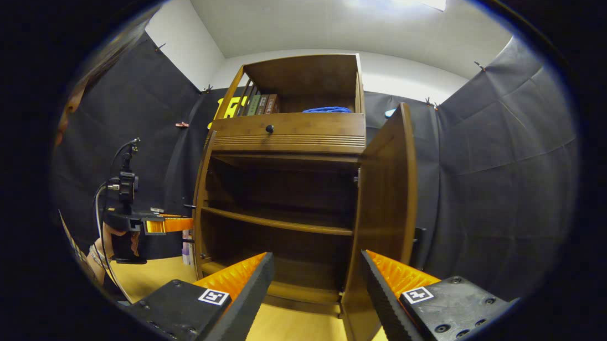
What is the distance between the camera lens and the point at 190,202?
103.7 centimetres

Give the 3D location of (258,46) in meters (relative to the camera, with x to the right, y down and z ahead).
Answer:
(-0.640, -1.906, 1.779)

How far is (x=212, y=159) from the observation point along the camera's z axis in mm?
637

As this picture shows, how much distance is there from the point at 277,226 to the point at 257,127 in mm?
359

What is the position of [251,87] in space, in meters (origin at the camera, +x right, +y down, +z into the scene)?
(-0.308, -0.550, 0.897)

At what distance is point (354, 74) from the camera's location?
2.422 feet

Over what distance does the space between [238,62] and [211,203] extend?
2283 mm

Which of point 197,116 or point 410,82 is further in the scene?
point 410,82

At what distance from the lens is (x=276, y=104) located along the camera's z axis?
898mm

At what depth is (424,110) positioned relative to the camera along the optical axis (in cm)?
104.9

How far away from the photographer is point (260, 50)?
186.4 cm

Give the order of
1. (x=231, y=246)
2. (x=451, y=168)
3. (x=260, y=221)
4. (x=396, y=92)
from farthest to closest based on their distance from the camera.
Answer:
1. (x=396, y=92)
2. (x=451, y=168)
3. (x=231, y=246)
4. (x=260, y=221)

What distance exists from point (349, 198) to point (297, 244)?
0.37 meters

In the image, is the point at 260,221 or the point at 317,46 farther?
the point at 317,46

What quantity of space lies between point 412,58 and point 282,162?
236.5 centimetres

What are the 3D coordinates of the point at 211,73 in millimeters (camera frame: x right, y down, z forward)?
(-1245, -1457, 1797)

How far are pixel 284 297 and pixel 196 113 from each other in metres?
1.46

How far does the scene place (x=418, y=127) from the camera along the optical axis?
101.8 cm

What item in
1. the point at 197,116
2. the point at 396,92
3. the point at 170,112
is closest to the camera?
the point at 170,112

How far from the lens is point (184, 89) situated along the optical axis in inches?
40.15

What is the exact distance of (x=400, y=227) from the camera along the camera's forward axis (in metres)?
0.17

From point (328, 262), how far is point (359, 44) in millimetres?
2488
